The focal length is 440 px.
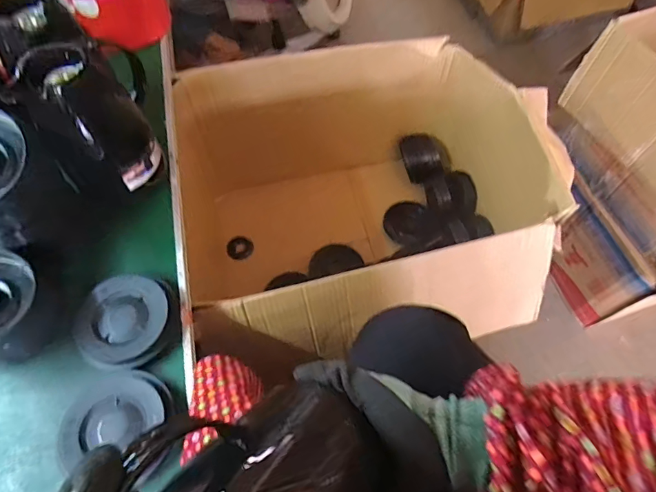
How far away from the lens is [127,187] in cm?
61.8

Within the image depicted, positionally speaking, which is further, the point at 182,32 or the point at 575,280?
the point at 182,32

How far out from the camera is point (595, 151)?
1.057 m

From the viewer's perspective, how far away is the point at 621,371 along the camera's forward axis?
1.391 metres

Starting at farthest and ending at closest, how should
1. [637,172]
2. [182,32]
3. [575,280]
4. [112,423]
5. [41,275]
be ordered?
[182,32] → [575,280] → [637,172] → [41,275] → [112,423]

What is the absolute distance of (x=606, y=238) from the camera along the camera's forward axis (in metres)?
1.131

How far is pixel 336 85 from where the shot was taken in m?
1.008

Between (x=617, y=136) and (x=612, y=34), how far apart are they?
8.70 inches

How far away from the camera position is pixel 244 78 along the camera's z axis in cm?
94.1

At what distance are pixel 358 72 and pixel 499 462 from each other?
0.893m

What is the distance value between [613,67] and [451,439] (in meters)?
0.972

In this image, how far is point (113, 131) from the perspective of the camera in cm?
61.9

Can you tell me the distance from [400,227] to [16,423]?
0.807m

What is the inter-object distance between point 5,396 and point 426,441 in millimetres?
502

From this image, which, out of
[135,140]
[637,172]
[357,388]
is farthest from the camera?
[637,172]

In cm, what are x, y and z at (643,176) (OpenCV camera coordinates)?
(72.0, -15.8, 96.5)

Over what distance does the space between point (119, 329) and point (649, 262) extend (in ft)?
3.793

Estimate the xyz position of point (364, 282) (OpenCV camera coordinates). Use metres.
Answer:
(0.054, 0.055, 0.651)

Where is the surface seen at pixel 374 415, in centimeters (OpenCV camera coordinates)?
(3.3, 11.9, 30.8)

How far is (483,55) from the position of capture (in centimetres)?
217.4

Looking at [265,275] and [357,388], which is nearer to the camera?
[357,388]

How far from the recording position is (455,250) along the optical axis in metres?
0.674

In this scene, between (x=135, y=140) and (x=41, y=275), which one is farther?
(x=135, y=140)
